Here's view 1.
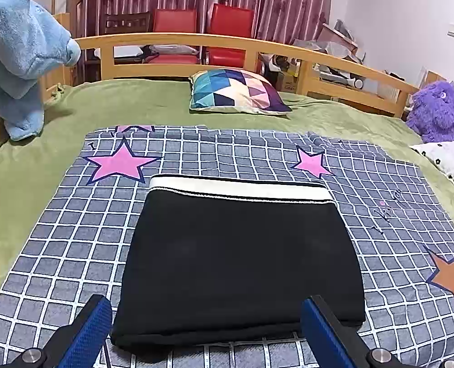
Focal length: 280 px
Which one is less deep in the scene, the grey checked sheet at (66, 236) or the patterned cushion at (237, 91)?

In the depth comparison of the grey checked sheet at (66, 236) and the patterned cushion at (237, 91), the closer one is the grey checked sheet.

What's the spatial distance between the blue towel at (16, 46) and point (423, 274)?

The straight-line distance between the blue towel at (16, 46) and point (423, 274) is 106.6 centimetres.

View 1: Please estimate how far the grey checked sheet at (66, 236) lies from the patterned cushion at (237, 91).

Taking depth into account, the grey checked sheet at (66, 236) and the patterned cushion at (237, 91) are 78.3 centimetres apart.

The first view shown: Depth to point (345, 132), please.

Point (345, 132) lies at roughly 103.0 centimetres from the camera.

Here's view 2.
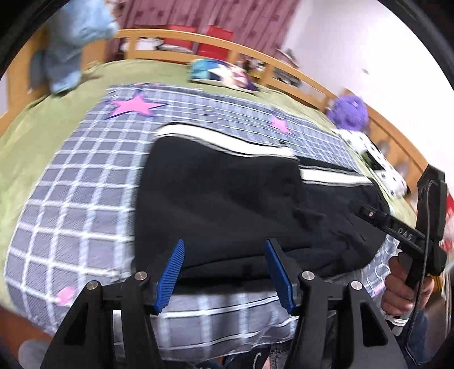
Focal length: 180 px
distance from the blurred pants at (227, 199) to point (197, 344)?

The blurred pants at (227, 199) and point (197, 344) are 17.6 centimetres apart.

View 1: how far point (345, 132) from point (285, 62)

Going straight from point (345, 132) to point (285, 62) covers 124.6 centimetres.

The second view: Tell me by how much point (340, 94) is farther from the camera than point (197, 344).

The depth gap between point (197, 344) and the farther point (340, 94) is 113.9 centimetres.

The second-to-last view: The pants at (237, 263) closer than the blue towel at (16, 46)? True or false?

true

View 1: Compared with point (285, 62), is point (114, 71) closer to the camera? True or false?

true

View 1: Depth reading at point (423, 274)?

The z-distance from the camera to point (423, 274) is 42.6 centimetres.

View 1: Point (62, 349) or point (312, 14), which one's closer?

Comparing point (312, 14) with point (62, 349), the nearer to the camera is point (62, 349).

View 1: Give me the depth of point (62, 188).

The scene depth at point (62, 188) is 50.4 centimetres.

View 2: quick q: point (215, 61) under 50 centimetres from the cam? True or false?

false

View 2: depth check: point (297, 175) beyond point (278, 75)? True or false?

false

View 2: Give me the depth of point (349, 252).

Point (349, 252) appears at a camera distance of 24.2 centimetres.

